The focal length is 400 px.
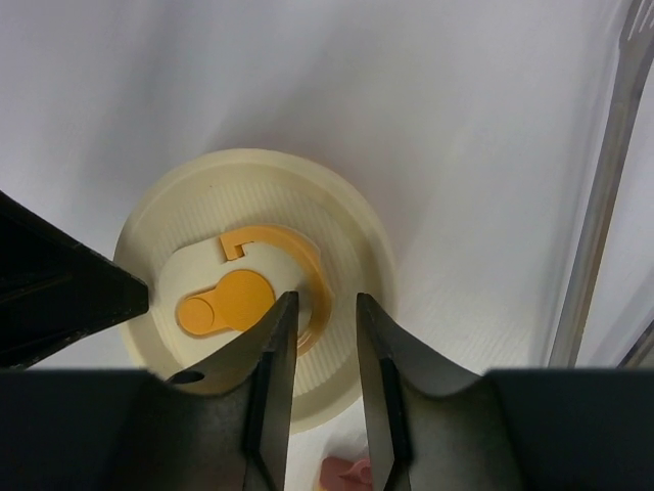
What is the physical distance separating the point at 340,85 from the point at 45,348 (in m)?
0.17

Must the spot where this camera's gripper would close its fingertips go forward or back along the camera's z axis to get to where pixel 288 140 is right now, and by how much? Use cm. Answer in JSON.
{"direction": "forward", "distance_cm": 6.4}

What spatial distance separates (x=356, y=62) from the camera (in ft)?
0.67

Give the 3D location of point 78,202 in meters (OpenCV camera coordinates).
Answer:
(-0.144, -0.027, 0.225)

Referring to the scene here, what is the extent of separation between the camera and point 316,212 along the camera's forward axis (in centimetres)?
15.1

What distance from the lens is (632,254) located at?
0.21m

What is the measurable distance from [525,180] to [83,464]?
220 mm

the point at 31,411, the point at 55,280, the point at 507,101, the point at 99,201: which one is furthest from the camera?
the point at 99,201

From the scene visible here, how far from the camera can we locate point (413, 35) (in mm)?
201

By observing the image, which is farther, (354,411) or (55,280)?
(354,411)

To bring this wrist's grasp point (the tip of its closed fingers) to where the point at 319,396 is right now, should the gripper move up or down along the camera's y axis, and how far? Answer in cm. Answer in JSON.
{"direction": "down", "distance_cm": 3.9}

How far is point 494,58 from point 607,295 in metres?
0.14

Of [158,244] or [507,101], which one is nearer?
[158,244]

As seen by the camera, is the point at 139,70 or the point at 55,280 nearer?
the point at 55,280

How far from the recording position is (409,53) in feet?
0.66

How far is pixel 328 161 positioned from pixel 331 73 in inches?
1.77

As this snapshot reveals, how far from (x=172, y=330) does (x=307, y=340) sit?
0.181 ft

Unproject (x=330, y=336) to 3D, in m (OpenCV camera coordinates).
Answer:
(0.000, 0.033, 0.156)

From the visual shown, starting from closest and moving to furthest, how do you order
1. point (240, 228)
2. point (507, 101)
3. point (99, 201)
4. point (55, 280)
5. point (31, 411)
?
point (31, 411) → point (55, 280) → point (240, 228) → point (507, 101) → point (99, 201)

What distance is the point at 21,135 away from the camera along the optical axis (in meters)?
0.22

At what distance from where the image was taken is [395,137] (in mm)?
209

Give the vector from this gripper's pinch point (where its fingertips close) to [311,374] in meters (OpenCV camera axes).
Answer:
(-0.006, 0.030, 0.008)

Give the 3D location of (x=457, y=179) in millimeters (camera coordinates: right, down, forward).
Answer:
(66, -37, 209)

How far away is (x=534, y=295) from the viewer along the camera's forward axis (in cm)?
21.5

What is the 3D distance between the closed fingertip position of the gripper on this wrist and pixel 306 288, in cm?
0.9

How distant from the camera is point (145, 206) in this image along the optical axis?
6.19 inches

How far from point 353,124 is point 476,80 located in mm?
66
